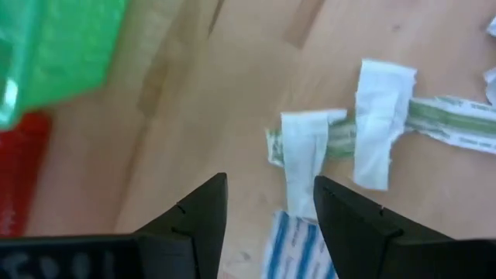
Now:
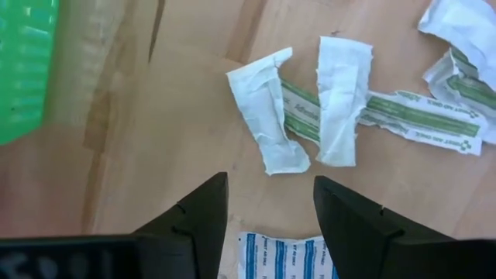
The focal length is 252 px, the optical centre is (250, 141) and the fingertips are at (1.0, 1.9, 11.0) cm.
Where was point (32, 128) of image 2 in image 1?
[93, 84]
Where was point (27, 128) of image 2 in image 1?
[89, 82]
